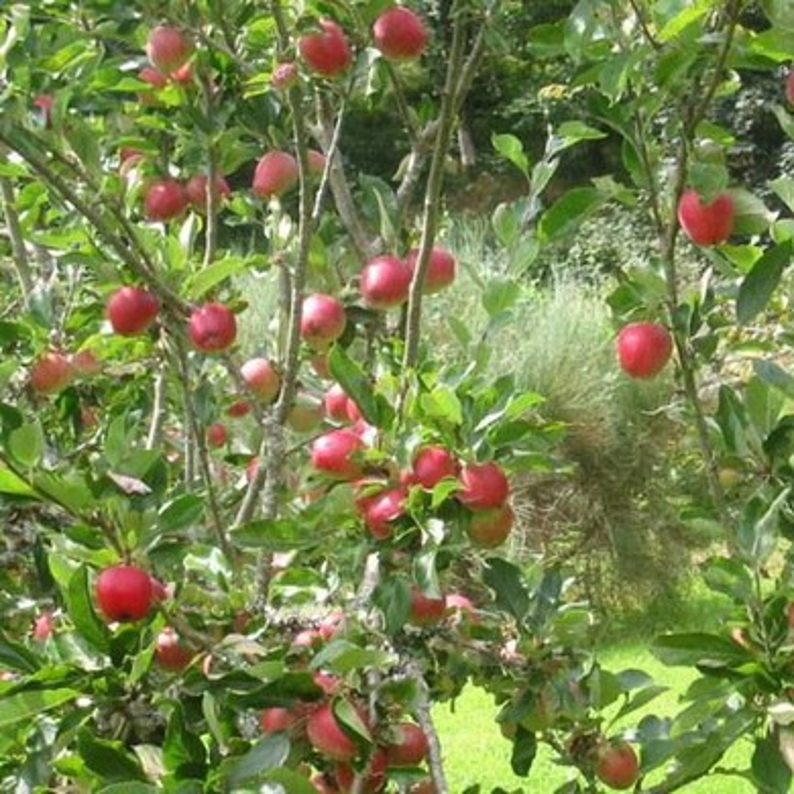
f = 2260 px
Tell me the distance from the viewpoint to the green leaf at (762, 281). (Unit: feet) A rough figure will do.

Depth: 8 feet.

